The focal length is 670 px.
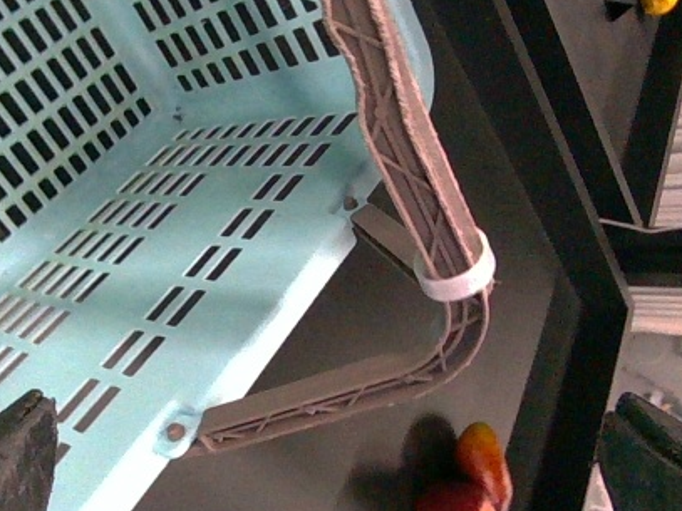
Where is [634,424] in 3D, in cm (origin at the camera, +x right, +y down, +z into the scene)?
(4.1, 2.4, 9.8)

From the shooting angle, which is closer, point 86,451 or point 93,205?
point 86,451

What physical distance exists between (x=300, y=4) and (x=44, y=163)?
183mm

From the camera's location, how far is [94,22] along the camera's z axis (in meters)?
0.422

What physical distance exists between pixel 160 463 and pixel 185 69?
289mm

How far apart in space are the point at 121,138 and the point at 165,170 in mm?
47

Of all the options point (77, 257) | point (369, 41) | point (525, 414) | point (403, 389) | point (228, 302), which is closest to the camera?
point (369, 41)

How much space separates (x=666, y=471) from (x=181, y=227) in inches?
11.76

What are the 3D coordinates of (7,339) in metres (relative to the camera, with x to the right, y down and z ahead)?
(-0.171, 0.043, 0.326)

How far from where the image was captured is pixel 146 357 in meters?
0.278

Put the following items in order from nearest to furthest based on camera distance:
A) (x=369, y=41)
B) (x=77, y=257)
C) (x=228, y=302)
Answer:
(x=369, y=41) → (x=228, y=302) → (x=77, y=257)

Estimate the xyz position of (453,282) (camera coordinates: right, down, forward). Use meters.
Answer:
(0.031, 0.008, 0.192)

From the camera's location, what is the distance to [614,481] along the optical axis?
0.333 ft

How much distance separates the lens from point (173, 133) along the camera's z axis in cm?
46.3

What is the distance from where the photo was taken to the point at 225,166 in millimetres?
397

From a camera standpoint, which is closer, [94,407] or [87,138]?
[94,407]

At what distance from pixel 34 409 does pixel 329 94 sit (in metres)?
0.336

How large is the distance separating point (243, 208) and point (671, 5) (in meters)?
1.385

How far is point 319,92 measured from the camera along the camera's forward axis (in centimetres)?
40.3

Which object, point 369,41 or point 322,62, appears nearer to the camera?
point 369,41

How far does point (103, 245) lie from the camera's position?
1.223 ft

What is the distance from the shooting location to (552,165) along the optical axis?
899 millimetres

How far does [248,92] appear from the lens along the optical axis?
0.429 meters
